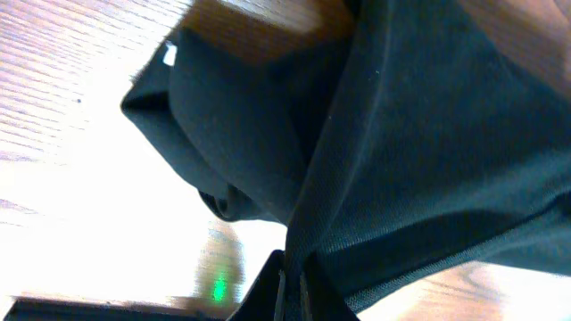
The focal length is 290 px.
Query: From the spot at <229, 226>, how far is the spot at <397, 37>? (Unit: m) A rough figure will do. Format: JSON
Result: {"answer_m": 0.19}
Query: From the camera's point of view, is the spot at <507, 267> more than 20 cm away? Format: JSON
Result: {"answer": true}
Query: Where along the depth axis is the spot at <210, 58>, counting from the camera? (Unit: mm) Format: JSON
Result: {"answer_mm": 152}
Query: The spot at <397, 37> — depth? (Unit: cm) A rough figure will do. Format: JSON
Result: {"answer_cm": 16}
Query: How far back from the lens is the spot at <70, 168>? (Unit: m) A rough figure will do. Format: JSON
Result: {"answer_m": 0.20}
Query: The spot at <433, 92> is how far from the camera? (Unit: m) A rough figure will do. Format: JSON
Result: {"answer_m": 0.18}
